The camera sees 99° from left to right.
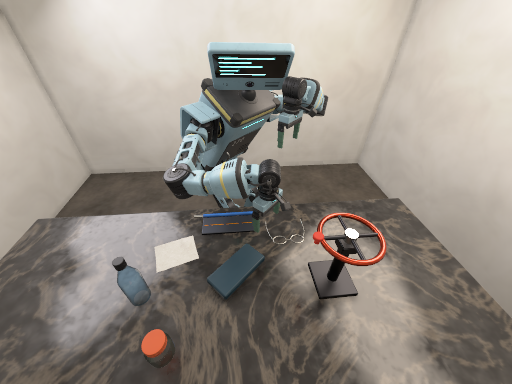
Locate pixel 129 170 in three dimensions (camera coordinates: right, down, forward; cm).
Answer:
(-145.7, -24.8, 250.8)

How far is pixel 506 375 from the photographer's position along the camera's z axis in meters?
0.56

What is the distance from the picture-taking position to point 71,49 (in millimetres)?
1763

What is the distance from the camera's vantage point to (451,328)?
0.65 metres

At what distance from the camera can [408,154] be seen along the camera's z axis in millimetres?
1979

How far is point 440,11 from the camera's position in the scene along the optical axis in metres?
1.62

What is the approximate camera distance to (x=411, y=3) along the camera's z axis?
5.951 feet

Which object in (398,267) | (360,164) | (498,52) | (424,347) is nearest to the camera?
(424,347)

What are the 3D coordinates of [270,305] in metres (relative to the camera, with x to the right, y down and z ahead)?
(0.046, 0.357, 0.684)

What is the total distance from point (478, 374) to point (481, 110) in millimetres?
1548

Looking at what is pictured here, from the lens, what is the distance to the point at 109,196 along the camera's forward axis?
218.7cm

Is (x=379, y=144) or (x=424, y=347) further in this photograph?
(x=379, y=144)

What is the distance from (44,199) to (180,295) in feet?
6.42

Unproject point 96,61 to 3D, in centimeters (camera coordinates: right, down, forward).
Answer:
(-134.0, -109.7, 183.1)

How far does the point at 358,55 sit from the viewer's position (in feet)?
6.61

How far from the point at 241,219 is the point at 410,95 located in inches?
78.02

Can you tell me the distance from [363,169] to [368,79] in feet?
3.30

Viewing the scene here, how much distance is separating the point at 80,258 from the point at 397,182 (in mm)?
2448

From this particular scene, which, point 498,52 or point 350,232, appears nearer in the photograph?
point 350,232

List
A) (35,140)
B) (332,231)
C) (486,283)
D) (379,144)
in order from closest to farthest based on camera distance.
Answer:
(332,231), (486,283), (35,140), (379,144)

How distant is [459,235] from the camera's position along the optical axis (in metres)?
1.56

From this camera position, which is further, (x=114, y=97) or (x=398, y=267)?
(x=114, y=97)

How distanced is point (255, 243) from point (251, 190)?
0.70 m
